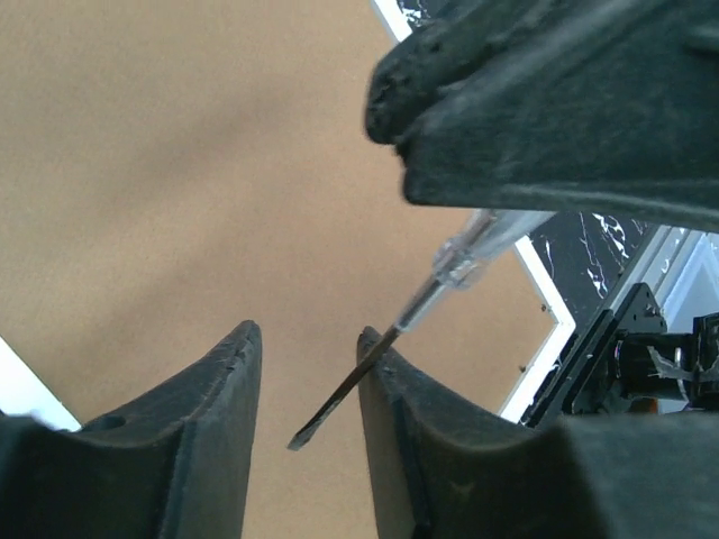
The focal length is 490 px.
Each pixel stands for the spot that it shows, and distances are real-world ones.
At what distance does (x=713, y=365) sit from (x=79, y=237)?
471 mm

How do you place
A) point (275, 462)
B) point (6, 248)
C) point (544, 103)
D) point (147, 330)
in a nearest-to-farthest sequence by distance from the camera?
point (544, 103) → point (6, 248) → point (147, 330) → point (275, 462)

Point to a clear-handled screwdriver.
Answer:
[409,314]

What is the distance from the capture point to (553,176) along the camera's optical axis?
0.232ft

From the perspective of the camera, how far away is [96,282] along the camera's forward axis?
0.716 feet

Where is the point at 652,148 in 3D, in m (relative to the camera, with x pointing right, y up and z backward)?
(0.041, 0.017, -0.072)

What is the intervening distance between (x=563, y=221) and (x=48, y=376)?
0.449m

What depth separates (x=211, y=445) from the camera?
78 millimetres

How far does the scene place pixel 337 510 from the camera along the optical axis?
0.921 ft

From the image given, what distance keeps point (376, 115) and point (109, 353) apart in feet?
0.651

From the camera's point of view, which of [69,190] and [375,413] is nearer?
[375,413]

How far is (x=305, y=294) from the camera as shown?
0.939 feet

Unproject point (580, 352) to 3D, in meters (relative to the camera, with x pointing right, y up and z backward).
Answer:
(0.204, -0.077, -0.469)

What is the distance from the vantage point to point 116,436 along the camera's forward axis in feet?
0.204

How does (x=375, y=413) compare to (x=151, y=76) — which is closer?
(x=375, y=413)

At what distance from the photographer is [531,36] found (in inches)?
2.43

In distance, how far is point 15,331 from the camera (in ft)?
0.643
